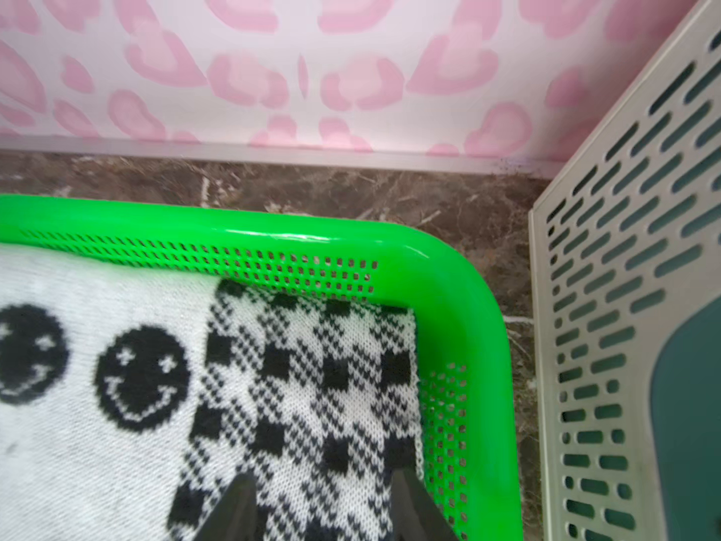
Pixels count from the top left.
Q: What lateral offset do the fingertips have to make up to be aligned with the basket at (360, 261)?
(1) left by 24mm
(2) right by 24mm
A: (2)
Q: How far must the jaws travel forward to reach the level of the basket at (360, 261)?
(1) 130mm
(2) 281mm
(3) 60mm
(4) 609mm
A: (1)
Q: Operator here: in the gripper camera, should I jog up or down to aim at the basket at (360, 261)?
(1) up
(2) down
A: (1)
